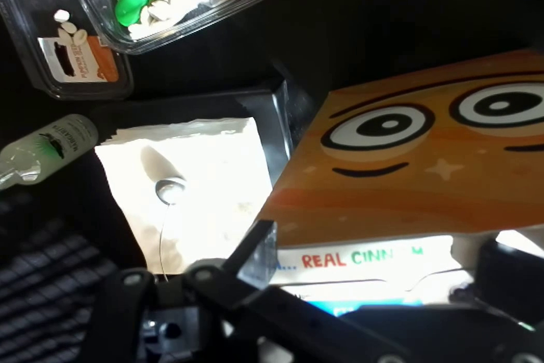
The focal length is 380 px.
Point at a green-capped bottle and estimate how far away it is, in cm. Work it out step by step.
Location: (49, 147)
Edge pixels: (17, 139), (38, 182)
Span in pixels = sqrt((38 - 17)**2 + (182 - 139)**2) = 48 px
Real span ~ 5.1 cm
Depth = focal length * real span / span in pixels = 380 * 5.1 / 48 = 40.4 cm
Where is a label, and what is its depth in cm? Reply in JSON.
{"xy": [83, 62], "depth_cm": 43.7}
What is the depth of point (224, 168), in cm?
37.8
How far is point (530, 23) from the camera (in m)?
0.342
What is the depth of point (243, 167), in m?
0.374
